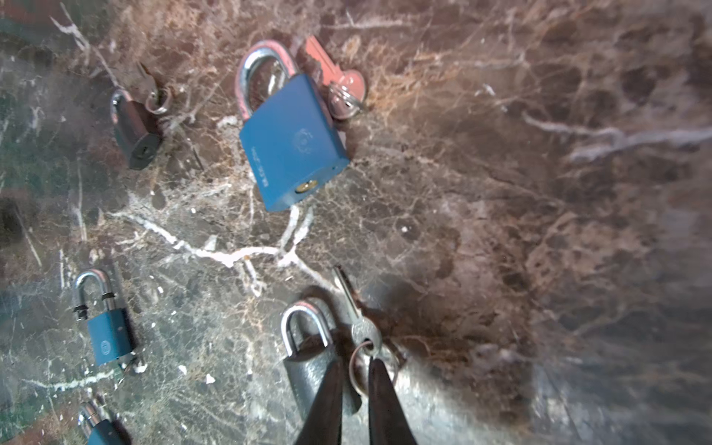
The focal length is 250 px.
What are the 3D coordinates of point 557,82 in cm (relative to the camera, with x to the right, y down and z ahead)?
(6.6, -4.5, 8.0)

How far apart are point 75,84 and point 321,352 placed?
29.7 centimetres

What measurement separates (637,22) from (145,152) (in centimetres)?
24.0

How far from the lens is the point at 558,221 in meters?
0.082

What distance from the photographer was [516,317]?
0.291 ft

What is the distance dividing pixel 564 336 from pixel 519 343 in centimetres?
1.3

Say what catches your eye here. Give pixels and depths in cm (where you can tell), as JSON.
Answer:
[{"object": "blue padlock", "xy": [293, 146], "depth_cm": 10.4}, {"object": "grey padlock", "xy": [308, 373], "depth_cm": 11.2}, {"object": "key ring", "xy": [352, 372]}]

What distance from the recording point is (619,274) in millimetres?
77

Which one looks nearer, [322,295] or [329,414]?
[329,414]

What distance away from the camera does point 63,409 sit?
0.887 ft

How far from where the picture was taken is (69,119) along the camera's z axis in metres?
0.222

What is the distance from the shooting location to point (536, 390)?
0.286ft

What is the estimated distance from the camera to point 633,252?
0.246ft

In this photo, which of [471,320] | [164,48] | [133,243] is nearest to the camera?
[471,320]

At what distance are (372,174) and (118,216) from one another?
0.215 m

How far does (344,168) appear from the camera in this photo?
112 millimetres

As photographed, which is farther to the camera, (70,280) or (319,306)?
(70,280)

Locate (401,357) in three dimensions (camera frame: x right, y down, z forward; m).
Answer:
(0.021, 0.051, 0.107)
